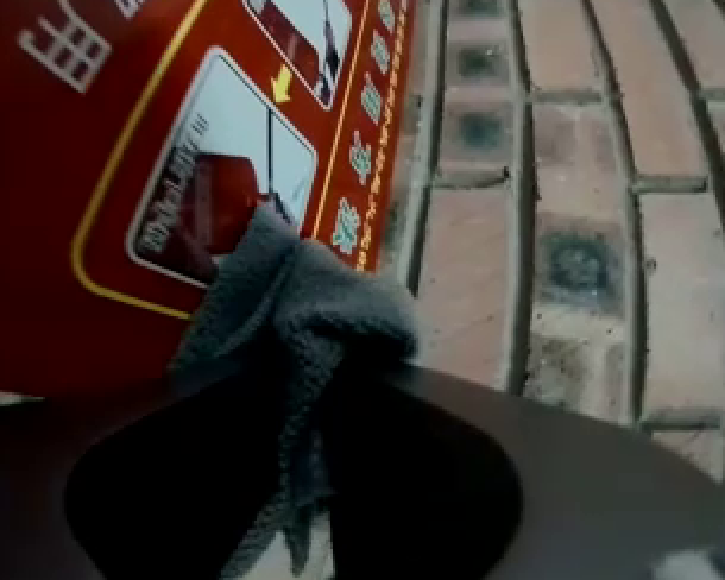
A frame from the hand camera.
- Is it the surface at (329, 243) or the surface at (229, 36) that's closer to the camera?
(A) the surface at (229, 36)
(B) the surface at (329, 243)
- A
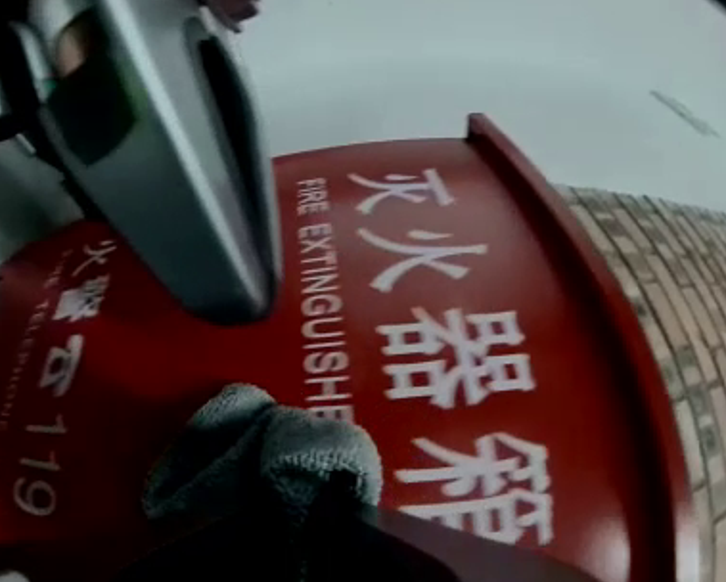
- Is it the surface at (146, 309) or the surface at (182, 284) that's closer to the camera?
(A) the surface at (146, 309)
(B) the surface at (182, 284)
- B
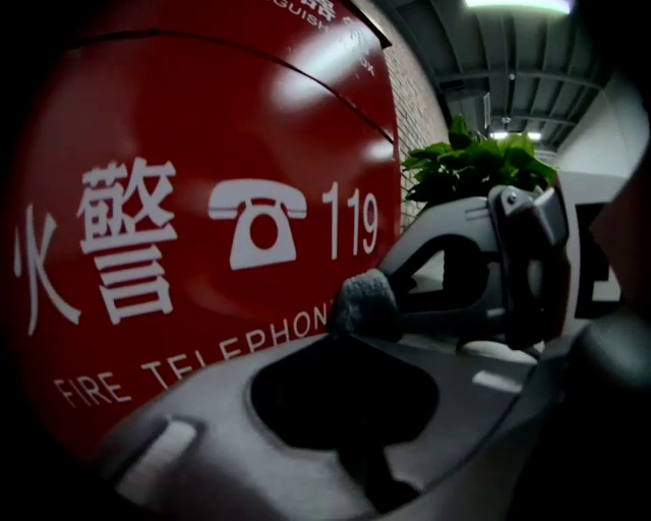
- Is it the surface at (359, 158) or the surface at (286, 163) that's closer to the camera?
(A) the surface at (286, 163)
(B) the surface at (359, 158)
- A
